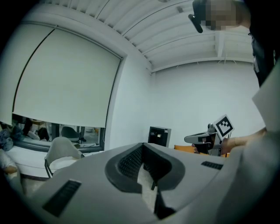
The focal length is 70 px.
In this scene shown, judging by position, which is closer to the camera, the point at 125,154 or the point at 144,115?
the point at 125,154

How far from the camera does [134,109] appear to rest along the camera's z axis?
147.9 centimetres

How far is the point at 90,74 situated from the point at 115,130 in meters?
1.07

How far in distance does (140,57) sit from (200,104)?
1832 millimetres

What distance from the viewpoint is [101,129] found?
1225mm

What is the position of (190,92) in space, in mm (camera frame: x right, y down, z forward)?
(1128, -415, 1284)

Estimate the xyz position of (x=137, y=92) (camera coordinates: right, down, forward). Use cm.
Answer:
(-6.7, -43.4, 154.7)

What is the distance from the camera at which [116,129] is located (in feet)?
3.67

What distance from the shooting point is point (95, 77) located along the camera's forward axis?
0.94 meters

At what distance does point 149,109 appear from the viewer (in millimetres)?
1861

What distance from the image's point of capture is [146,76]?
1.82 metres

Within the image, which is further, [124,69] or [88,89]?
[124,69]

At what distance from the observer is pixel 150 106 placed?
1.86 m

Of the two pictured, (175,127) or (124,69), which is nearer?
(124,69)

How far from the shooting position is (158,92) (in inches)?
71.65

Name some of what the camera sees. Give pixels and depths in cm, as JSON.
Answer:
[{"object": "fridge", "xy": [158, 136], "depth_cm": 126.7}]

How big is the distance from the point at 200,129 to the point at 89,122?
80.97 inches

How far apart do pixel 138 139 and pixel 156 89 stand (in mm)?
1498
